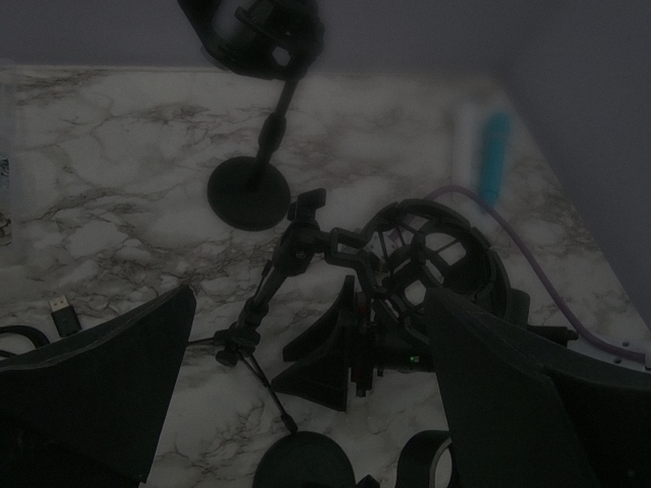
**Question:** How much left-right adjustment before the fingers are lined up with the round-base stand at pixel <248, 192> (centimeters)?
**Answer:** Looks like 9.7 centimetres left.

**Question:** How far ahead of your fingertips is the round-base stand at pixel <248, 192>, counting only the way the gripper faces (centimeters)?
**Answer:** 30.7 centimetres.

